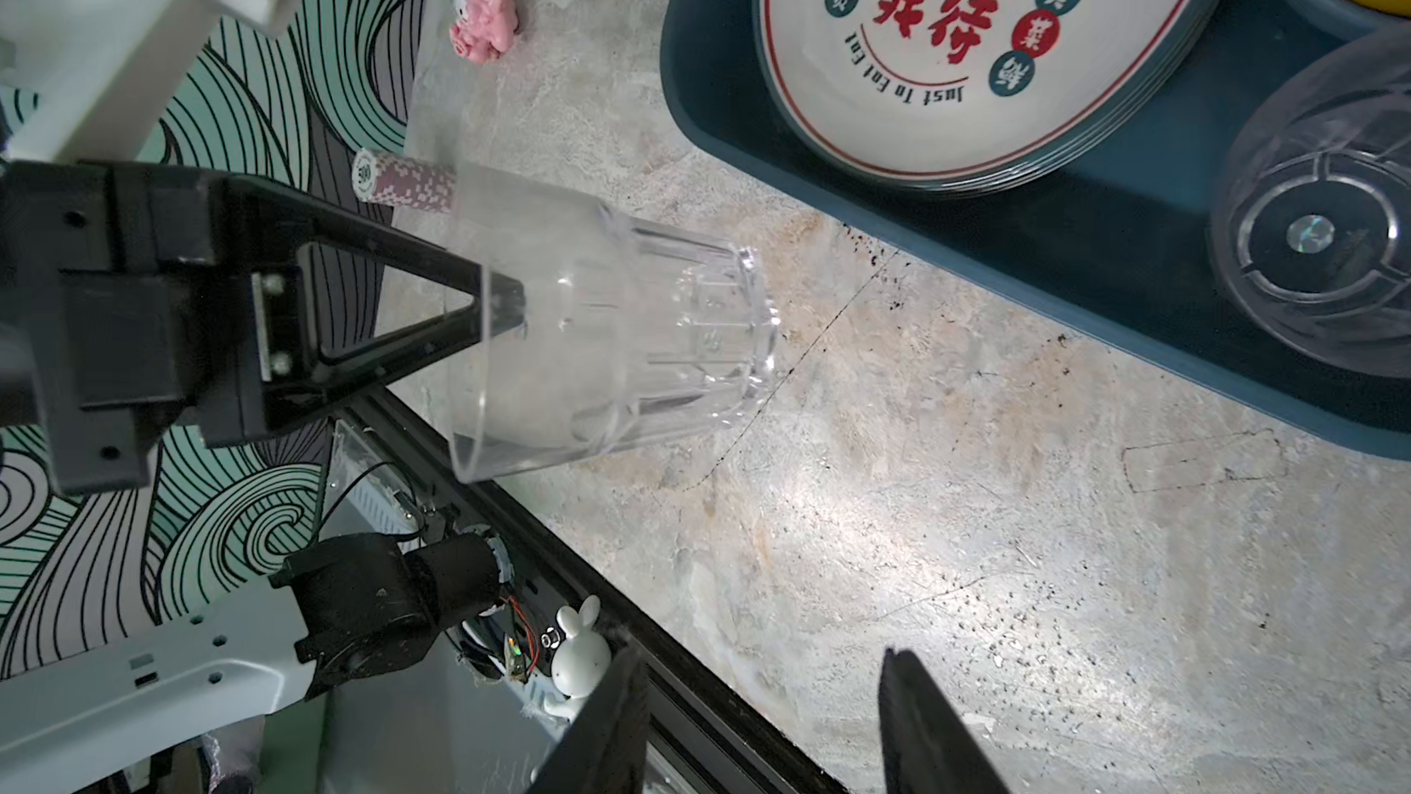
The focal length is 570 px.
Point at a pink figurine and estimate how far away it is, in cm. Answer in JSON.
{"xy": [483, 15], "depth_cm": 42.2}
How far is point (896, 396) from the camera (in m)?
0.310
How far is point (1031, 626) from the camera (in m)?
0.280
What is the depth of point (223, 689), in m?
0.311
